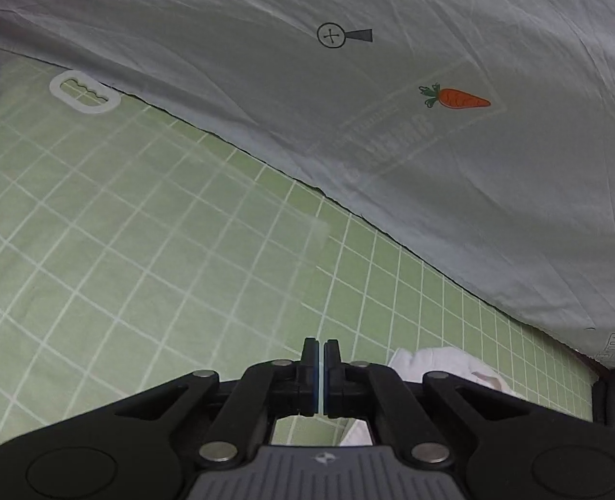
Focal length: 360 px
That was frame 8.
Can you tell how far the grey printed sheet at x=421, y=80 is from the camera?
331 millimetres
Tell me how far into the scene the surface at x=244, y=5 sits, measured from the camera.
294 millimetres
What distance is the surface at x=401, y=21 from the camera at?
287 millimetres
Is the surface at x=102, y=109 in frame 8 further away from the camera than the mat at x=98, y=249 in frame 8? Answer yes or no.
Yes
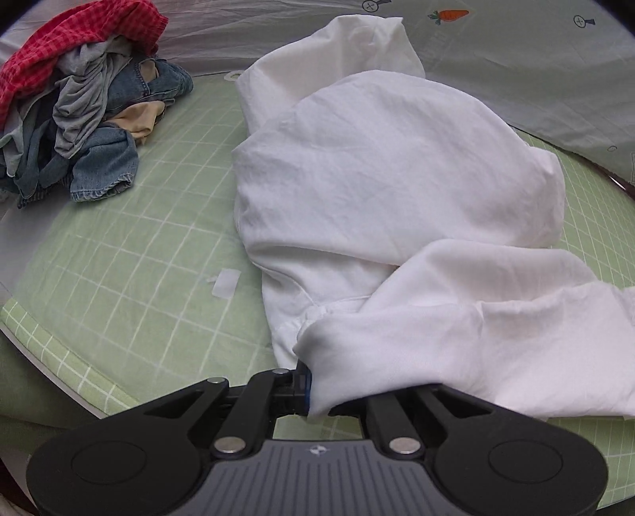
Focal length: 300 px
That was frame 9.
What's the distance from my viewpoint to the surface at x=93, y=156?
295 millimetres
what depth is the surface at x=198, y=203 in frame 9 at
311 millimetres
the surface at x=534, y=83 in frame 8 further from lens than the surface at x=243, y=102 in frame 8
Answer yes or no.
No
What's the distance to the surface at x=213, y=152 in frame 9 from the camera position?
354 millimetres
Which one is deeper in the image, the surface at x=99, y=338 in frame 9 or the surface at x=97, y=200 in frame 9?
The surface at x=97, y=200 in frame 9
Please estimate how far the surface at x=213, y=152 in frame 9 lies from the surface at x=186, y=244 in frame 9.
154 millimetres
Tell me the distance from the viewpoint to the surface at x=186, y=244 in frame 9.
286 millimetres
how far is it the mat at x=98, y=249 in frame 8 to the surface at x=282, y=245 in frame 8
175 millimetres
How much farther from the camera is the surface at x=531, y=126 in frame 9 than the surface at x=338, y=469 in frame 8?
374 millimetres
